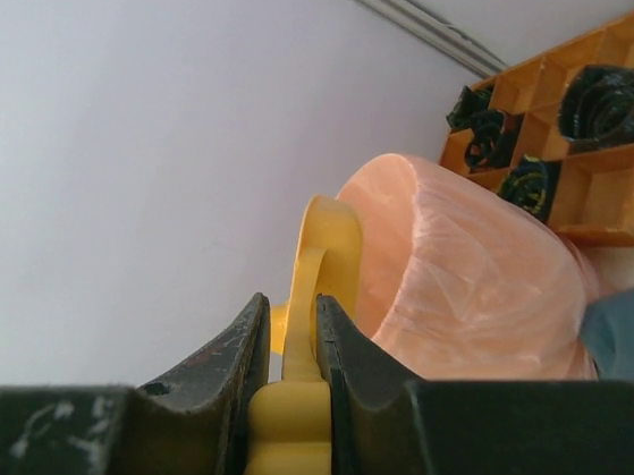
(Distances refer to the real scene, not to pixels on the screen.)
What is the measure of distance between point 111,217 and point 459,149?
55.8 cm

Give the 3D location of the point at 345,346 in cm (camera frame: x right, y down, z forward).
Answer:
(0.6, 2.4, 9.7)

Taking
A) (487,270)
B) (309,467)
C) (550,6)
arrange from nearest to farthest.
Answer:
(309,467), (487,270), (550,6)

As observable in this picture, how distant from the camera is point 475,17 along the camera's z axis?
673mm

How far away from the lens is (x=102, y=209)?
65.0cm

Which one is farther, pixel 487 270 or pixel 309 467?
pixel 487 270

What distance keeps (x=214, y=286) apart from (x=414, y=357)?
444mm

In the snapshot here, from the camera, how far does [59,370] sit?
0.677 metres

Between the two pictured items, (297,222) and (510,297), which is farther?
(297,222)

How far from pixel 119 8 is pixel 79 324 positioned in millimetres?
465

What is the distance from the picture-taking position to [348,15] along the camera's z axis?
2.280ft

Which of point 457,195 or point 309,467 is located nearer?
point 309,467

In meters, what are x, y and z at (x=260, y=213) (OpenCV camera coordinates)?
(-0.092, -0.038, 0.717)

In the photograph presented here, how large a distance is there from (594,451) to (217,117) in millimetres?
690

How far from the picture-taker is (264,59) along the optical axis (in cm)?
67.3

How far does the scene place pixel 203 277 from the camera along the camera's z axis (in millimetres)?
712

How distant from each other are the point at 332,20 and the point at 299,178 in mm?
248

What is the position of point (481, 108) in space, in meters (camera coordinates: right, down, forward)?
(0.249, -0.196, 0.677)

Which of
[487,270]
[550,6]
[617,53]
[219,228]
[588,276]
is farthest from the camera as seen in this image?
[219,228]

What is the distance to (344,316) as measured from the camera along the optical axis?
11.8 centimetres

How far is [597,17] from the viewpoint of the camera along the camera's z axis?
55.3 cm

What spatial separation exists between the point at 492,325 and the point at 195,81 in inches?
20.89

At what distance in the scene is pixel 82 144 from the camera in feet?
2.053
